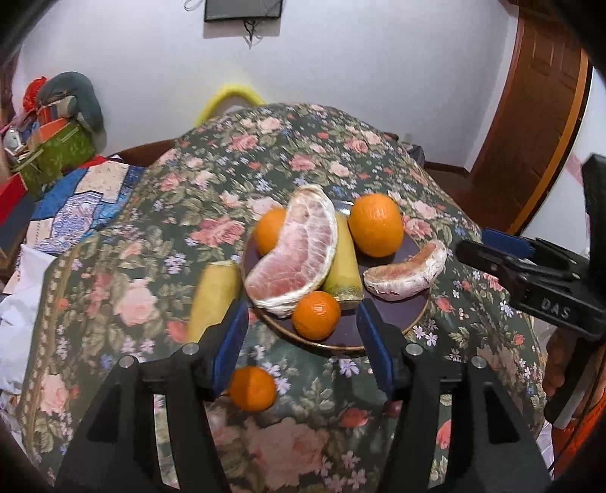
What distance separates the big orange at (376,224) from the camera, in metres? 0.214 metres from the camera.
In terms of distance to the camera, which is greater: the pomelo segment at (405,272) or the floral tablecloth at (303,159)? The floral tablecloth.
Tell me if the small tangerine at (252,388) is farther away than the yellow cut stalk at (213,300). no
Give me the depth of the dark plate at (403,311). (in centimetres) Roughly 19.3 centimetres from the viewpoint.
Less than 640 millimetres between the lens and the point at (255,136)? yes
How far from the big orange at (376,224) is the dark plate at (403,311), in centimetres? approx 8.5 centimetres
